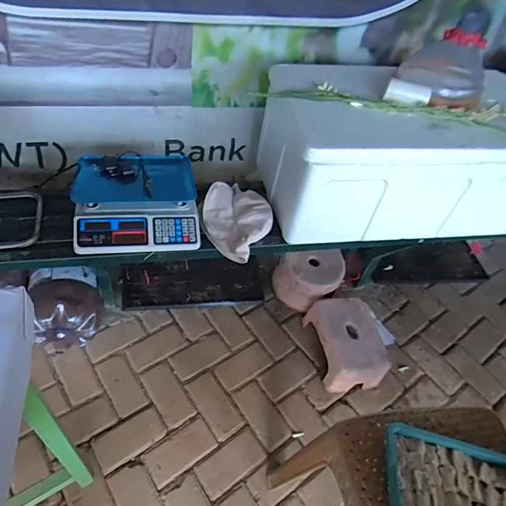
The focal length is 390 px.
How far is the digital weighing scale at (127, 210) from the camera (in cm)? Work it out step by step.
Edge pixels: (70, 198), (197, 198)
Real size ≈ 35.1 cm
Size in pixels = 197 - 70 = 127 px
Depth = focal length * real size / size in pixels = 390 * 35.1 / 127 = 107.8 cm
